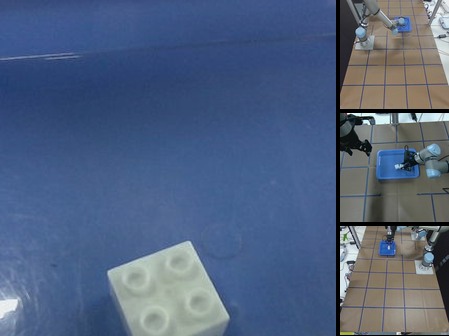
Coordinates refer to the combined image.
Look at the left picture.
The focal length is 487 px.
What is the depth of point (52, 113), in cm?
23.2
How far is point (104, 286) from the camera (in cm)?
18.7
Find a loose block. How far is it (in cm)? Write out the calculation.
Pixel: (168, 296)
Edges: (124, 320), (212, 284)
Size in pixels = √((212 - 124)² + (320 - 284)²) = 95 px
Actual size ≈ 3.2 cm
Distance from the camera = focal length × actual size / size in pixels = 487 × 3.2 / 95 = 16.4 cm
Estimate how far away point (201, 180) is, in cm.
21.1
